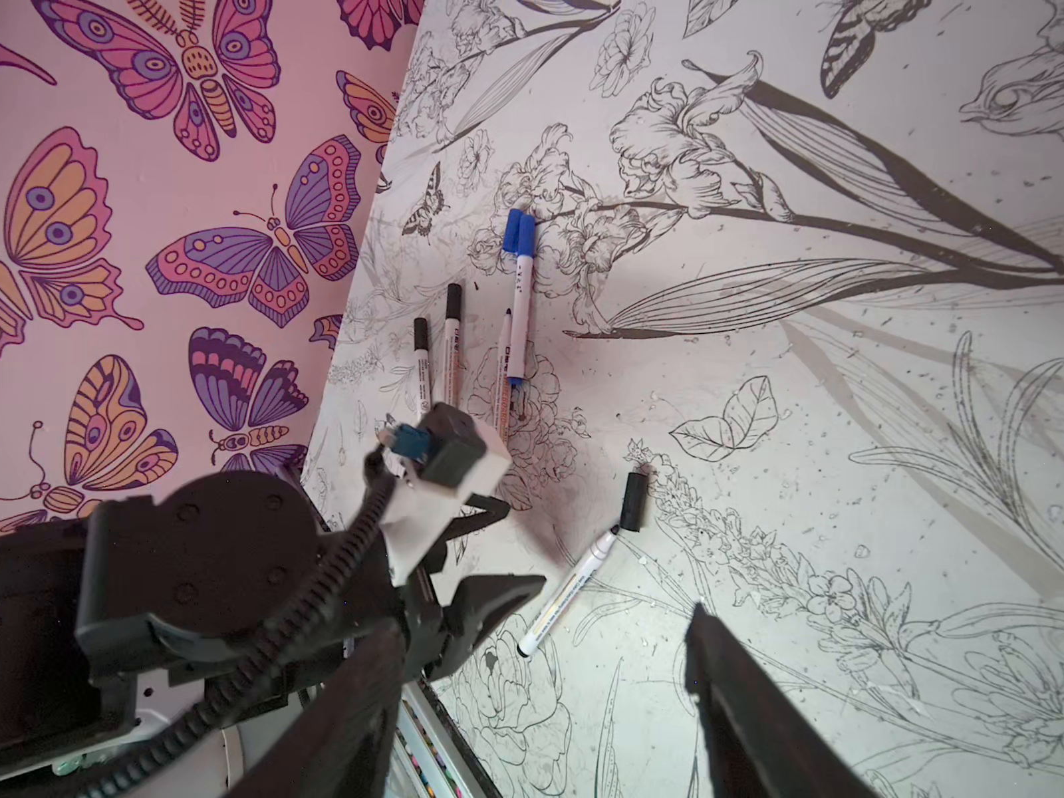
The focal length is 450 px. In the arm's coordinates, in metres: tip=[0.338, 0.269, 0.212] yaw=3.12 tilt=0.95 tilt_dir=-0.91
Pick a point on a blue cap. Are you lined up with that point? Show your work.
Blue cap: pixel (517, 214)
Going straight down, the gripper lands at: (783, 553)
Error right in the image ≈ -0.181 m
Error up in the image ≈ 0.254 m
Image right, in the arm's axes = (cos(yaw), sin(yaw)) = (cos(3.12), sin(3.12)) = (-1.000, 0.022)
Image up, in the arm's axes = (-sin(yaw), cos(yaw)) = (-0.022, -1.000)
Move = error right · image right + error up · image up = -0.181 · (-1.000, 0.022) + 0.254 · (-0.022, -1.000) = (0.175, -0.258) m
Target = tip + move = (0.338, 0.269) + (0.175, -0.258) = (0.513, 0.011) m
Distance to move = √(0.175² + (-0.258)²) = 0.312 m
Lined up (within 0.02 m)? 0.312 ≥ 0.02, so no
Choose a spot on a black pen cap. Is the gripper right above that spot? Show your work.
Black pen cap: pixel (637, 480)
Going straight down, the gripper lands at: (783, 553)
Error right in the image ≈ -0.081 m
Error up in the image ≈ 0.038 m
Image right, in the arm's axes = (cos(yaw), sin(yaw)) = (cos(3.12), sin(3.12)) = (-1.000, 0.022)
Image up, in the arm's axes = (-sin(yaw), cos(yaw)) = (-0.022, -1.000)
Move = error right · image right + error up · image up = -0.081 · (-1.000, 0.022) + 0.038 · (-0.022, -1.000) = (0.080, -0.040) m
Target = tip + move = (0.338, 0.269) + (0.080, -0.040) = (0.418, 0.229) m
Distance to move = √(0.080² + (-0.040)²) = 0.089 m
Lined up (within 0.02 m)? 0.089 ≥ 0.02, so no
